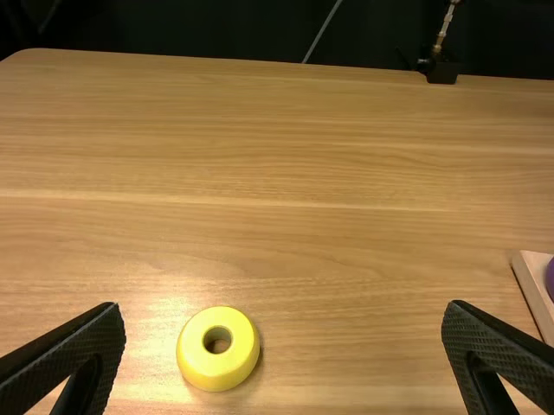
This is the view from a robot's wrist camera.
Query: Which of the spot at pixel column 221, row 358 and the spot at pixel column 74, row 265 is the camera farther from?
Result: spot at pixel column 74, row 265
Query: How far does the camera sit from the spot at pixel column 154, row 156 (millimetres)?
Result: 352
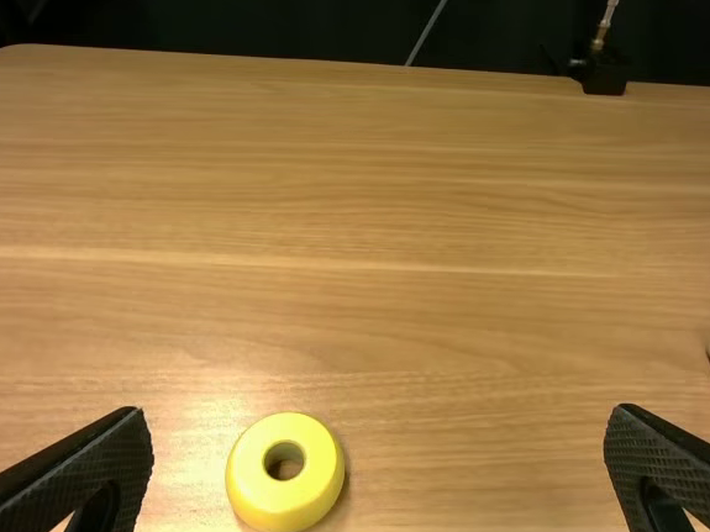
Query: Which of the spot at pixel column 364, row 122 and the spot at pixel column 456, row 484 is the camera farther from?
Result: spot at pixel column 364, row 122
Query: How far does the camera sit from the spot at pixel column 122, row 500 (millimetres)?
Result: 73
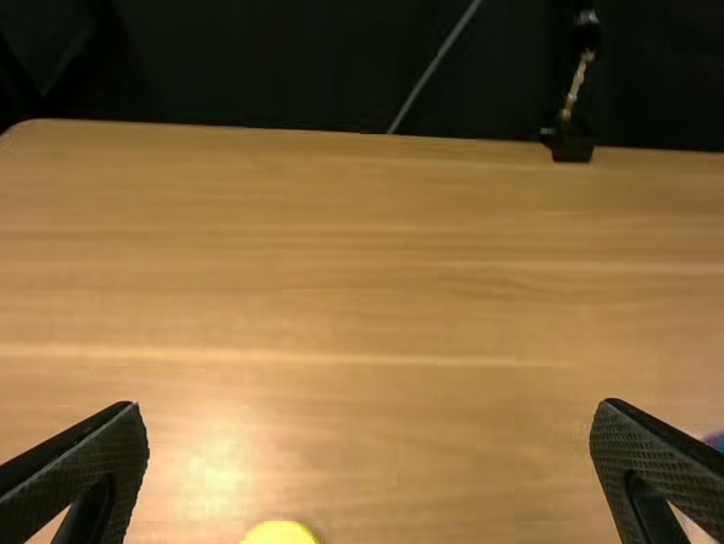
Query: Which of the spot at pixel column 467, row 508 and the spot at pixel column 247, row 238 is the camera farther from?
Result: spot at pixel column 247, row 238
Query: How far does the camera sit from the spot at pixel column 174, row 312 (millimetres)?
Result: 368
